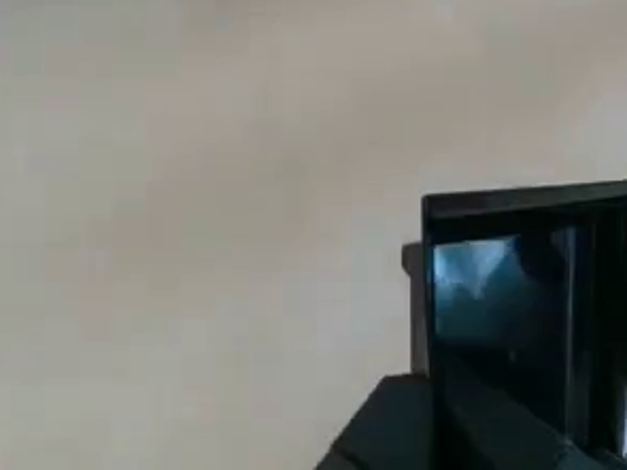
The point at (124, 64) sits 23 cm from the camera.
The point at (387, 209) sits 22 cm from the camera.
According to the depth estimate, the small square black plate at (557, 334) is 12 cm from the camera.
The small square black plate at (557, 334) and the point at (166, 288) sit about 12 cm from each other.
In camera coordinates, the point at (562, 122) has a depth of 24 cm.
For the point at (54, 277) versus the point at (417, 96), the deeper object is the point at (417, 96).
